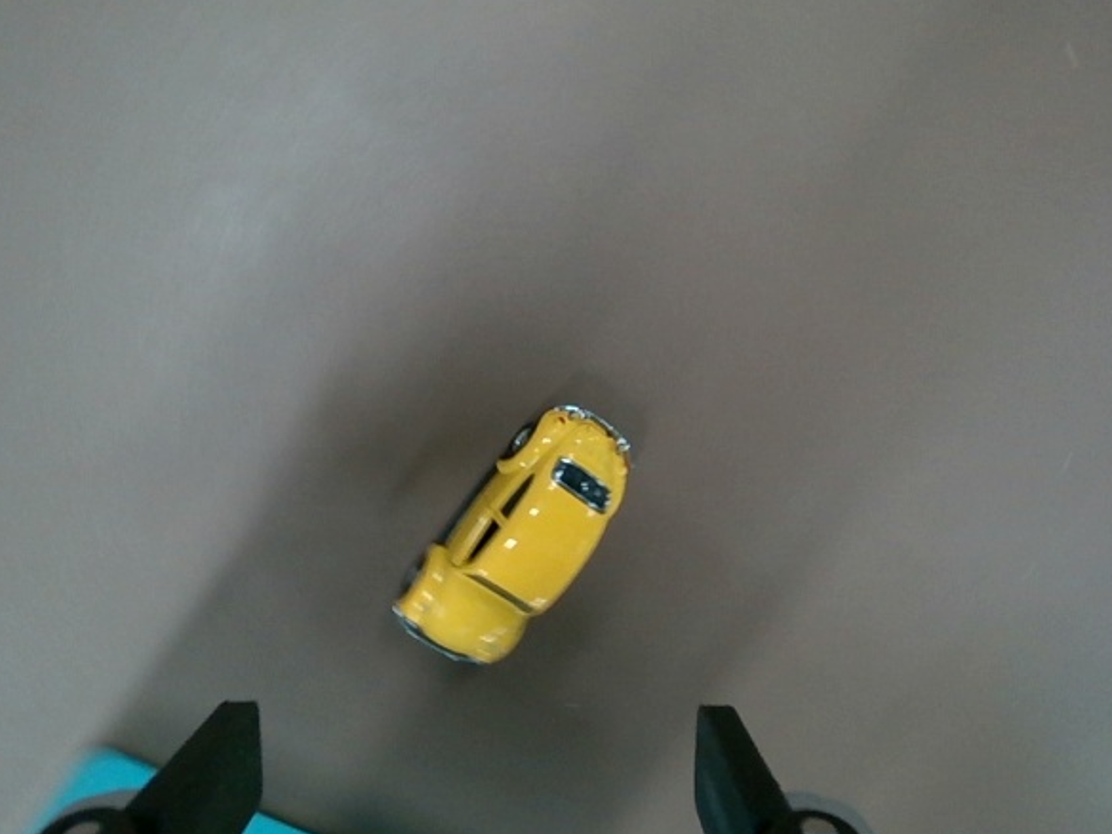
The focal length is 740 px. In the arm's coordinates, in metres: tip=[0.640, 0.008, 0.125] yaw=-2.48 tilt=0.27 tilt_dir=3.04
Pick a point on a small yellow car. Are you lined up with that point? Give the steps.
Small yellow car: pixel (528, 528)
Spot straight below the gripper: (432, 505)
Gap right in the picture ≈ 0.032 m
Gap up in the picture ≈ 0.002 m
Picture right, in the arm's axes = (cos(yaw), sin(yaw)) = (cos(-2.48), sin(-2.48)) = (-0.789, -0.614)
Picture up, in the arm's axes = (-sin(yaw), cos(yaw)) = (0.614, -0.789)
Move = gap right × picture right + gap up × picture up = 0.032 × (-0.789, -0.614) + 0.002 × (0.614, -0.789) = (-0.024, -0.021) m
Target = tip + move = (0.640, 0.008) + (-0.024, -0.021) = (0.616, -0.013) m
Distance to move = √((-0.024)² + (-0.021)²) = 0.032 m
Lined up (within 0.02 m)? 0.032 ≥ 0.02, so no
